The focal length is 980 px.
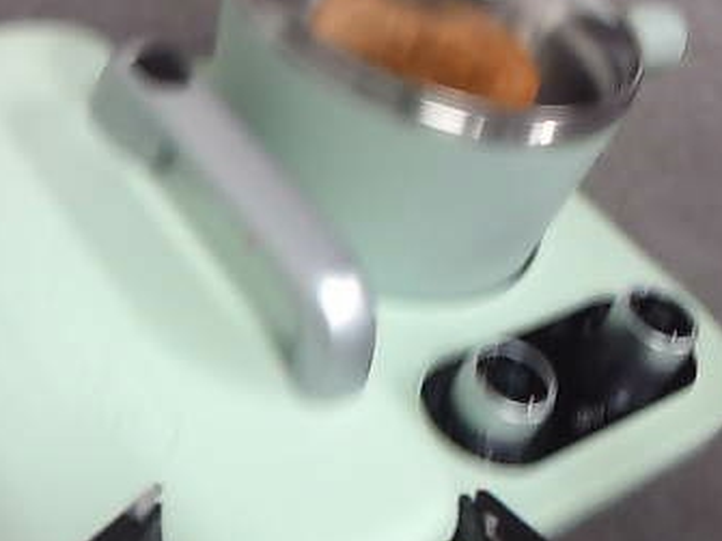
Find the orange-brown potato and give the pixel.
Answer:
[425,37]

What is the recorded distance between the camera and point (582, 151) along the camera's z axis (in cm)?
35.0

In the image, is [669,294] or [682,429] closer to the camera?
[682,429]

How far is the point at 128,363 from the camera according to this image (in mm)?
274

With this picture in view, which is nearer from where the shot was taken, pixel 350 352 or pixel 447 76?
pixel 350 352

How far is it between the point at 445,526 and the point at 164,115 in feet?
0.493

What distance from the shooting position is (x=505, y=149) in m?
0.326

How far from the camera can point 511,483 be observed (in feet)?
1.063

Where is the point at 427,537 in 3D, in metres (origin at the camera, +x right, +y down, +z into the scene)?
(0.018, 0.073, 0.268)

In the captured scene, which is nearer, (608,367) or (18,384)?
(18,384)

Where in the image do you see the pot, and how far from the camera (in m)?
[421, 186], 0.331 m

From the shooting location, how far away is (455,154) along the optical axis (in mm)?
322

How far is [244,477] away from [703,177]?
446 millimetres

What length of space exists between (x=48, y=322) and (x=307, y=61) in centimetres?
11.9

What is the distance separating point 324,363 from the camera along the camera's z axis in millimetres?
275

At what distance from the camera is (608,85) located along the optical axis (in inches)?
15.20

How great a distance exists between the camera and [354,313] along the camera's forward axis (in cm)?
27.2

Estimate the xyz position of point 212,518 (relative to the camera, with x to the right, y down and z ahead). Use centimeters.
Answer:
(-3.8, 6.4, 24.8)
